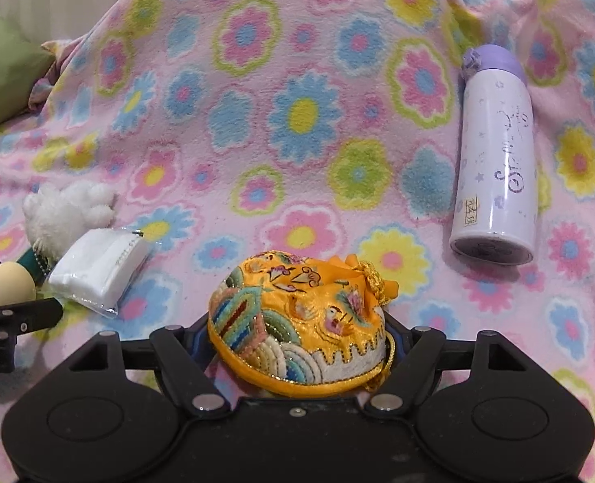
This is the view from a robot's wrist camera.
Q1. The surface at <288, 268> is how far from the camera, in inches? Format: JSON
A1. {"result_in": 4}

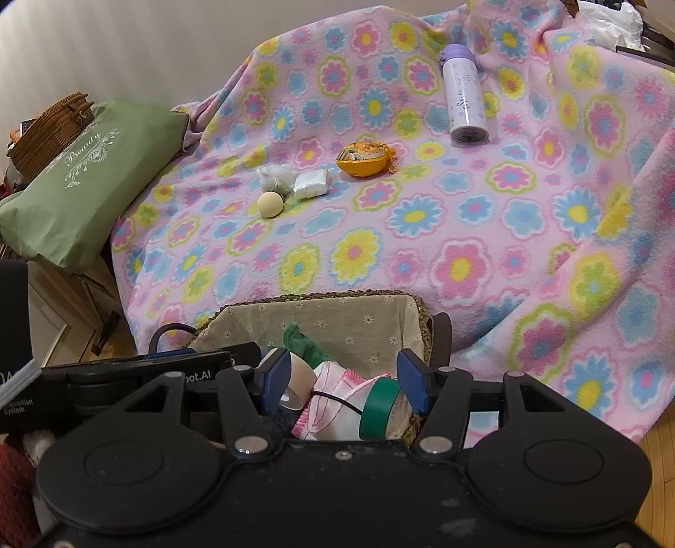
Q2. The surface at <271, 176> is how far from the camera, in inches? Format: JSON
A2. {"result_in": 19}

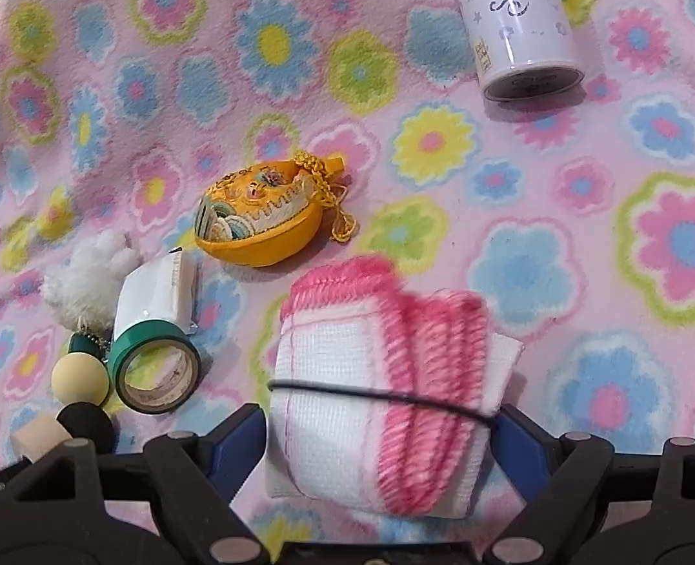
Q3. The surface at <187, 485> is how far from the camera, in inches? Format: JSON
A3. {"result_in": 3}

